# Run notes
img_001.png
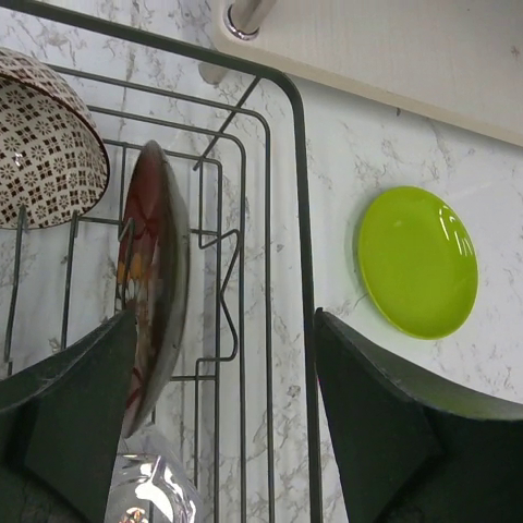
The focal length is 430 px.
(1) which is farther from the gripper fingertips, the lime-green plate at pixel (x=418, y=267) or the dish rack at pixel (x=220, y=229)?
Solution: lime-green plate
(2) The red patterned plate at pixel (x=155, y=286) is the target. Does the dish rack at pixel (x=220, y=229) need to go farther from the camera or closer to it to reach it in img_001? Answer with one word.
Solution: closer
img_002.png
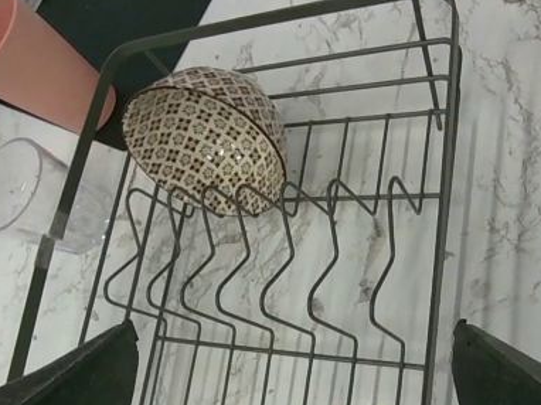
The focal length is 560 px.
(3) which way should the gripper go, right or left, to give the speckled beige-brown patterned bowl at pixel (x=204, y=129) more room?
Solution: right
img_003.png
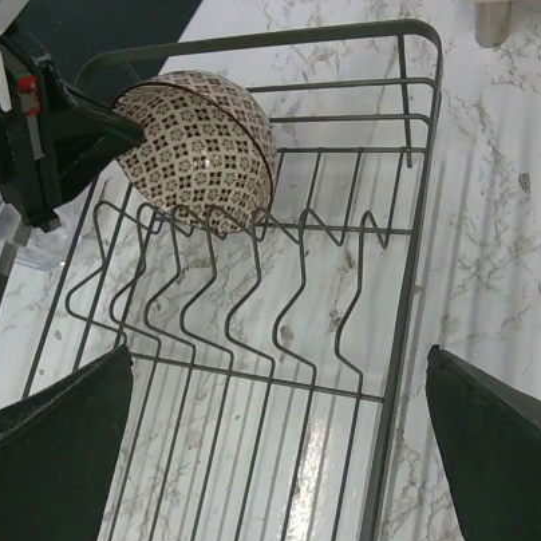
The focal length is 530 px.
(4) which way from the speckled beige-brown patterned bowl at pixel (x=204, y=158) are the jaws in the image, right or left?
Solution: right
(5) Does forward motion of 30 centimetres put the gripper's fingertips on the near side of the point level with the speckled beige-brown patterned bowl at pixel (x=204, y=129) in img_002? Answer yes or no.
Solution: no
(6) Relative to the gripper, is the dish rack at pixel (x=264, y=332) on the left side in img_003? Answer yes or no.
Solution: yes
